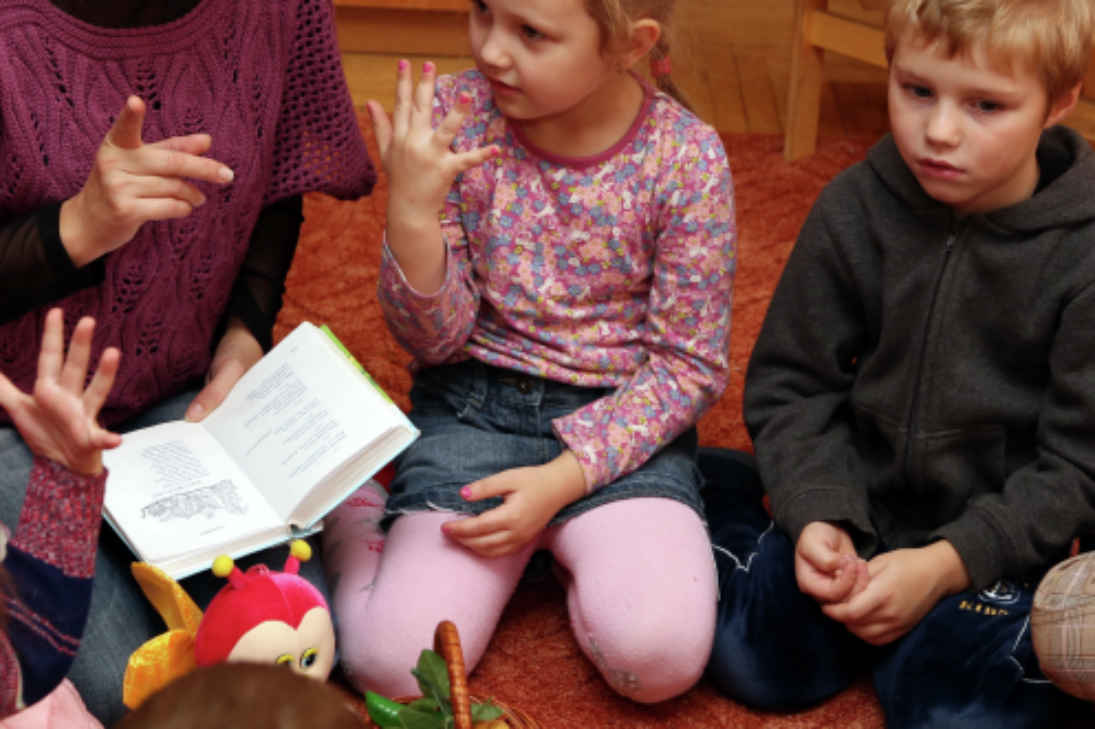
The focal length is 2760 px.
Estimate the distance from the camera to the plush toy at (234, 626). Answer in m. 2.19 meters
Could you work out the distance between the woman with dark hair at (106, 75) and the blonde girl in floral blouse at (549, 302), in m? 0.43 meters
